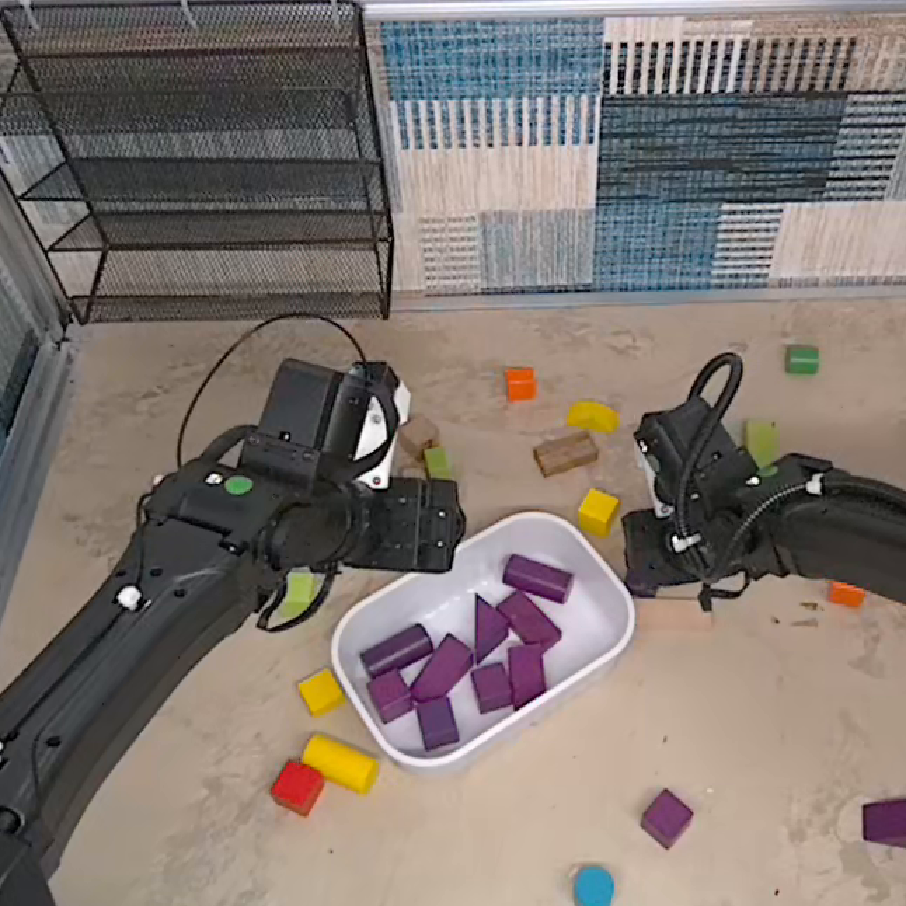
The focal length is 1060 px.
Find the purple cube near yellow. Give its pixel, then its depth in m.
(491, 683), 0.917 m
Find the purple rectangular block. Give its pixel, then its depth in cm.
(449, 661), 93.5 cm
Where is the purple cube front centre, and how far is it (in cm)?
(666, 815), 84.6 cm
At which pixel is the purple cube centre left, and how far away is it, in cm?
(390, 696), 90.5 cm
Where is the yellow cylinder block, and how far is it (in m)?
(351, 769), 0.872 m
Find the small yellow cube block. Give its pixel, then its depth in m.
(319, 694), 0.911 m
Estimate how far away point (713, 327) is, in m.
1.216
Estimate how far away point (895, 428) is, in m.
1.121
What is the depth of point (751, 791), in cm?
87.5
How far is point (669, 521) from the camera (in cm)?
87.3
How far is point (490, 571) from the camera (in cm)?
99.4
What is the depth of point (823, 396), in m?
1.146
